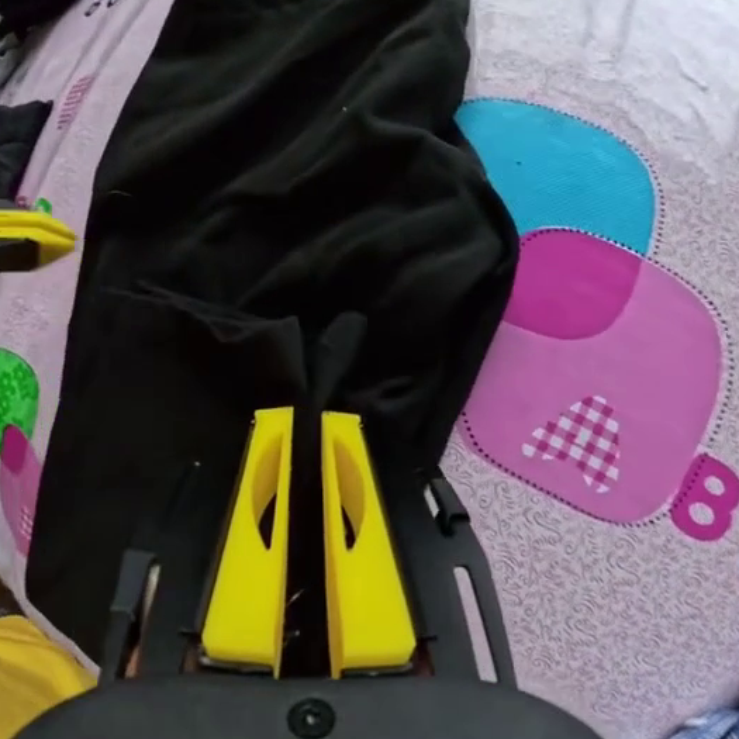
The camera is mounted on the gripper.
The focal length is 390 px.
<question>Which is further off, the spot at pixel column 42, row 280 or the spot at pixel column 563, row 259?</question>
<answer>the spot at pixel column 42, row 280</answer>
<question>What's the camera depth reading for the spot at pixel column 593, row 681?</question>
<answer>16 cm</answer>
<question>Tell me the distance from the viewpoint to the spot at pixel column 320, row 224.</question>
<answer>20 cm</answer>
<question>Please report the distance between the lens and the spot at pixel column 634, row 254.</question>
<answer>18 cm</answer>
